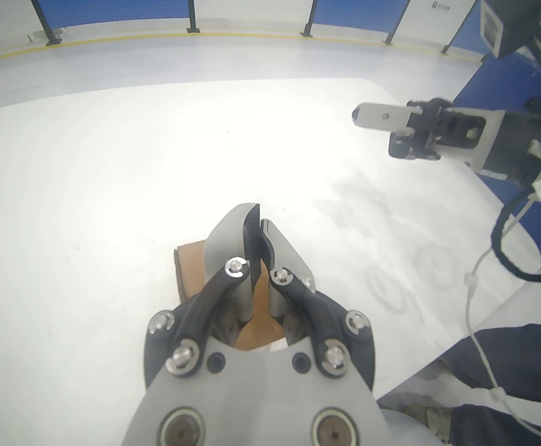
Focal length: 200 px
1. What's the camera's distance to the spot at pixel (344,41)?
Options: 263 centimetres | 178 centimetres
263 centimetres
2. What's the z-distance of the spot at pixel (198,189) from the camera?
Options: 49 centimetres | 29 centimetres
29 centimetres
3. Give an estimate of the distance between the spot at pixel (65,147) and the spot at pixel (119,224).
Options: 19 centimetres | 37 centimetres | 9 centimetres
19 centimetres
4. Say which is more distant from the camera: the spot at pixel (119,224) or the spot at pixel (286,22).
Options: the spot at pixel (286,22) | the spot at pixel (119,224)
the spot at pixel (286,22)
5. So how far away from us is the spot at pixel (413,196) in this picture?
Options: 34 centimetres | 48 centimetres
34 centimetres
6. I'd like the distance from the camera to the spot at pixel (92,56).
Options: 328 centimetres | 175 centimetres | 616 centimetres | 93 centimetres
175 centimetres
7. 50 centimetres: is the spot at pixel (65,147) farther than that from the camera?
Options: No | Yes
No
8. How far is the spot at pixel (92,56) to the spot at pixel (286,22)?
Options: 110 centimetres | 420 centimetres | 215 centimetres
215 centimetres
